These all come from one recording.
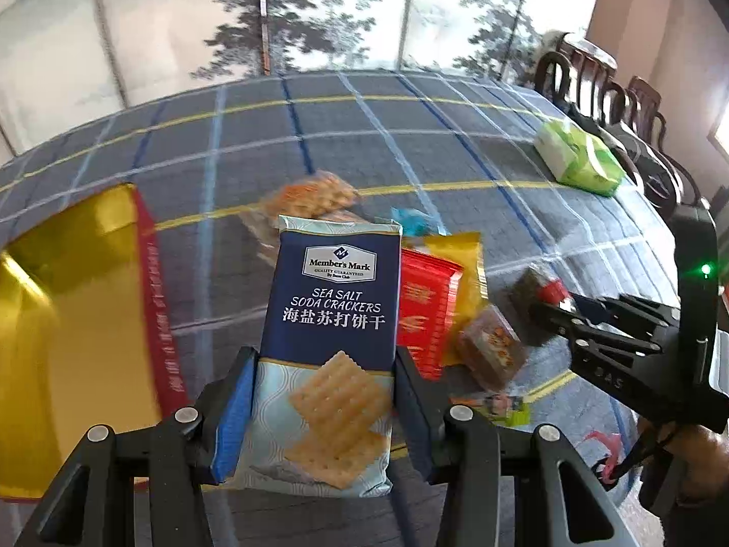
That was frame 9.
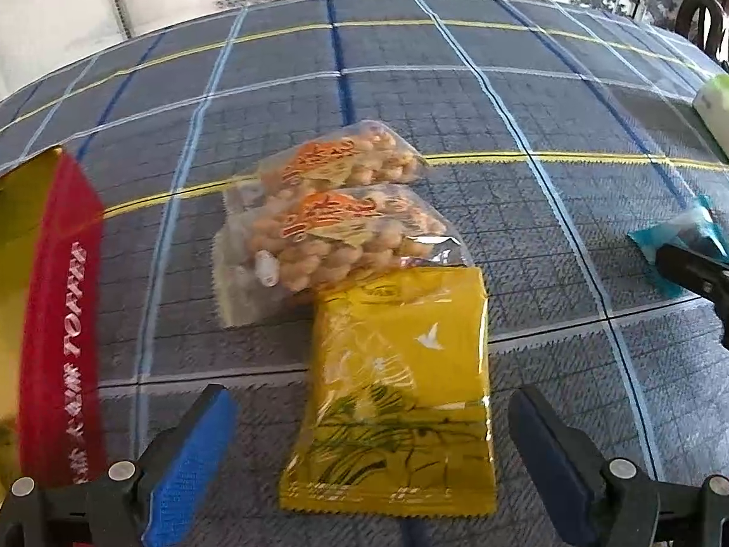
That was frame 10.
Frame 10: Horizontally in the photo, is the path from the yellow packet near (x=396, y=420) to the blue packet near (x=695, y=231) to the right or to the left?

Right

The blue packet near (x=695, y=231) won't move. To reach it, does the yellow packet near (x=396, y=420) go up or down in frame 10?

Up

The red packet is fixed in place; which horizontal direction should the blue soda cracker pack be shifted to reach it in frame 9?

Right

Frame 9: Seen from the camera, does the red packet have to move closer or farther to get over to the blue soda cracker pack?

Closer

